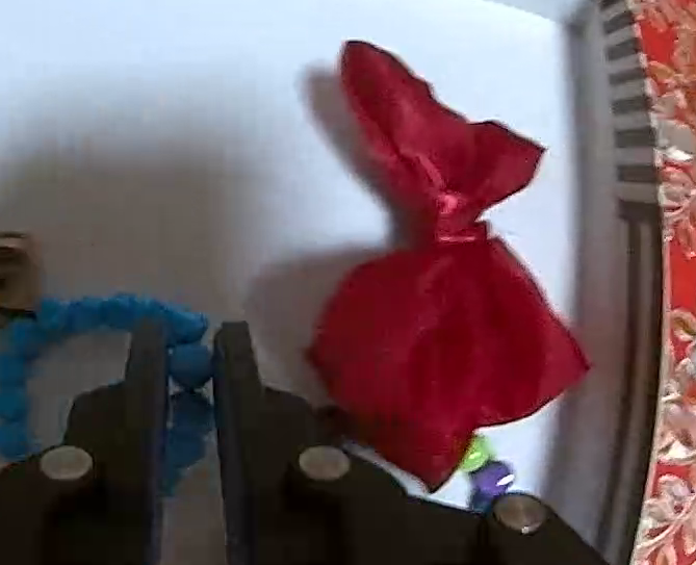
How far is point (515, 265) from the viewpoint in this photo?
0.153 metres

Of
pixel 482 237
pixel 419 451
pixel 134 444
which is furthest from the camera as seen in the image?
pixel 482 237

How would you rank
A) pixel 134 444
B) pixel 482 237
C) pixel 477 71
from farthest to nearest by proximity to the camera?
1. pixel 477 71
2. pixel 482 237
3. pixel 134 444

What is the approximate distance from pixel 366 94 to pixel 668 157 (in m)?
0.124

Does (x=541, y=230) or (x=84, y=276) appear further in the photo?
(x=541, y=230)

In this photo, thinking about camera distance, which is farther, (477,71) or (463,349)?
(477,71)

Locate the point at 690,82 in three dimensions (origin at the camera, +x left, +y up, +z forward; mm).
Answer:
(-146, 72, 227)

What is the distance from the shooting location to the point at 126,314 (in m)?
0.151

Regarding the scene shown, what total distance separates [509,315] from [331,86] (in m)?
0.093

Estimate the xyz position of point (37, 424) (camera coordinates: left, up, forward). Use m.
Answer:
(0.074, -0.038, 0.142)

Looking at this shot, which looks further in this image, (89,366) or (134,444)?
(89,366)

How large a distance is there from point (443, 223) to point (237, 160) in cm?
6.4

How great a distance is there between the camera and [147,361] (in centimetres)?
10.5

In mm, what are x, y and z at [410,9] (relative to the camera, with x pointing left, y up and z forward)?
(-26, 94, 212)

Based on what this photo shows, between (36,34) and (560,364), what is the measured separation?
0.632ft

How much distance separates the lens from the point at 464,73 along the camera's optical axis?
0.204 m

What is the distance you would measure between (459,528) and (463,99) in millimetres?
152

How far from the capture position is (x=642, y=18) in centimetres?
23.7

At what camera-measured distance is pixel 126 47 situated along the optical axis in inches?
7.42

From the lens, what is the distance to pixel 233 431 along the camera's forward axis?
0.093 metres

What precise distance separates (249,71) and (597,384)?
13.9cm

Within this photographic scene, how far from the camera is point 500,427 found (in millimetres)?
162

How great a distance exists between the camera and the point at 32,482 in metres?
0.071
